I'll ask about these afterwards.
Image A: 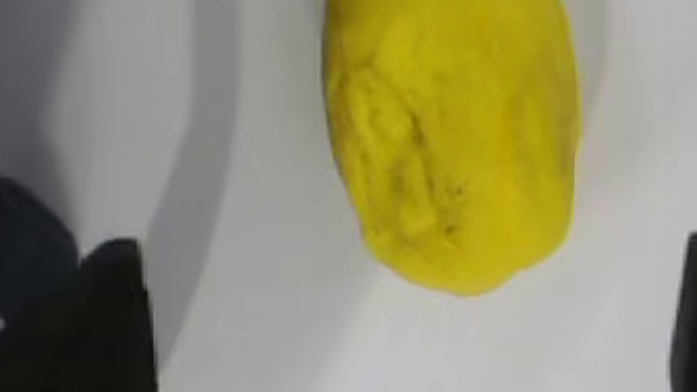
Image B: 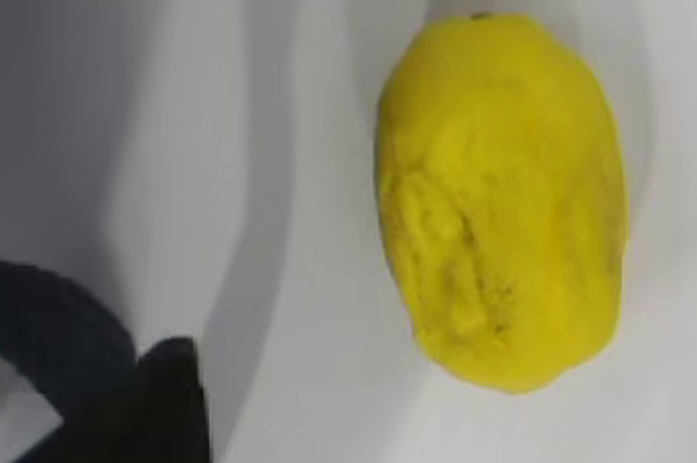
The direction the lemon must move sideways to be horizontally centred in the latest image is left.
